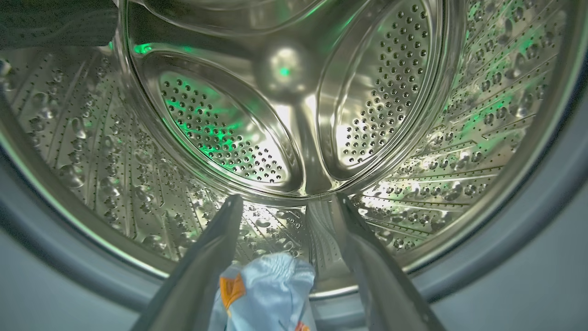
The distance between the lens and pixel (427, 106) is 327 millimeters.
